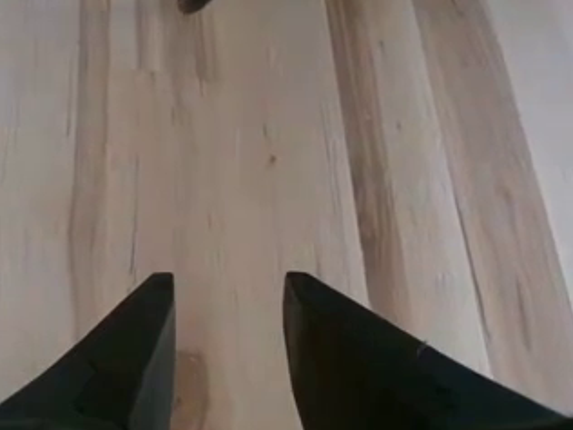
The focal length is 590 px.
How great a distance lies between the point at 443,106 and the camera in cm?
24.6

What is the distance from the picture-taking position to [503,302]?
22.4 cm

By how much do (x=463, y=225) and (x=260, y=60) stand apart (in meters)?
0.095

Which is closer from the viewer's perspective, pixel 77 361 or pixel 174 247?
pixel 77 361

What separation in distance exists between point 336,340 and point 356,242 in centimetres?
12.6

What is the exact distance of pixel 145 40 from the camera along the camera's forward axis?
0.640 feet

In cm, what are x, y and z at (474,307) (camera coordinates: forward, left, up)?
(21.7, -6.3, -3.2)

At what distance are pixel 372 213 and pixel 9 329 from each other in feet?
0.410

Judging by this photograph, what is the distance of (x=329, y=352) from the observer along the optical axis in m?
0.083

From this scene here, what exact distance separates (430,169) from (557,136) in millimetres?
72

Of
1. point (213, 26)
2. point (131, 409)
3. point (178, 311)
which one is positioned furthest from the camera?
point (213, 26)

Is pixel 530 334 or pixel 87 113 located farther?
pixel 530 334

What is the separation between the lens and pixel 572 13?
1.003 ft

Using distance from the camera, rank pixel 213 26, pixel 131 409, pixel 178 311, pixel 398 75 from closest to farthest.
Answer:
pixel 131 409 < pixel 178 311 < pixel 213 26 < pixel 398 75

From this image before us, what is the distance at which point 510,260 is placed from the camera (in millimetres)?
232

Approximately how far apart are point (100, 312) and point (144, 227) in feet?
0.095

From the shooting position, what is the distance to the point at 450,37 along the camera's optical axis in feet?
0.861

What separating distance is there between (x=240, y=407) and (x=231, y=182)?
0.069 m

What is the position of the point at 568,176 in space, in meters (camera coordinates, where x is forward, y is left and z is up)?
(0.262, -0.113, 0.016)

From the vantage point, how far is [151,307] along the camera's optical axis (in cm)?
8.7

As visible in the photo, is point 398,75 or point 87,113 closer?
point 87,113

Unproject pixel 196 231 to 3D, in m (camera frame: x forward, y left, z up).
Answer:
(0.180, 0.028, -0.005)

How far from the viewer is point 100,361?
6.8cm
